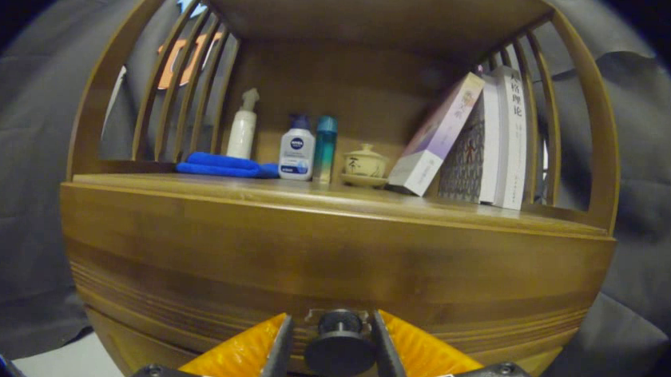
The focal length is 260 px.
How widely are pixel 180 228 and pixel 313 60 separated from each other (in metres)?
0.50

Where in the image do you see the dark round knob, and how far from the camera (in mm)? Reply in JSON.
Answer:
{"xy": [339, 351], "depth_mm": 101}

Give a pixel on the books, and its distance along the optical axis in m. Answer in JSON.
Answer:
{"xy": [493, 139], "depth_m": 0.328}

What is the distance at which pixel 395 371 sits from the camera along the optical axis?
7.0 centimetres

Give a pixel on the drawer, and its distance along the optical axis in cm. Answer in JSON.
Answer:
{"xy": [325, 275], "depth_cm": 13.9}

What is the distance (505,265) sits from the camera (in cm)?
13.8

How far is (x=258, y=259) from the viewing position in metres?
0.14

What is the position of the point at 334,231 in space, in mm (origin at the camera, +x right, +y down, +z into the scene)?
(-1, 27, 139)

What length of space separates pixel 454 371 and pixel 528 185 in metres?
0.35

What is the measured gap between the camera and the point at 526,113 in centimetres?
30.1

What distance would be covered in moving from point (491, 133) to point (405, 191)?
6.86 inches

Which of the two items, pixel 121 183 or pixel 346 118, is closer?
pixel 121 183

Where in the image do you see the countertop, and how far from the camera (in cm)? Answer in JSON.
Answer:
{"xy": [261, 191], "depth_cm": 15.0}

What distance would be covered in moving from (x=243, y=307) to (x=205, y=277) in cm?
3.3

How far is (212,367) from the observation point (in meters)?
0.07

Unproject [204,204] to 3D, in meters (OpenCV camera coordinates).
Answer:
(-0.077, 0.009, 0.138)

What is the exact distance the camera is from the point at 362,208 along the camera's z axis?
0.14m

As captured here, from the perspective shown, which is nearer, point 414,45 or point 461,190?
point 461,190

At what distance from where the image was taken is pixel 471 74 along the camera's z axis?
1.049ft

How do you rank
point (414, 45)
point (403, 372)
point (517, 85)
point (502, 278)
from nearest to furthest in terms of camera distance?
1. point (403, 372)
2. point (502, 278)
3. point (517, 85)
4. point (414, 45)

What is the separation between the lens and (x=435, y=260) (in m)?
0.14
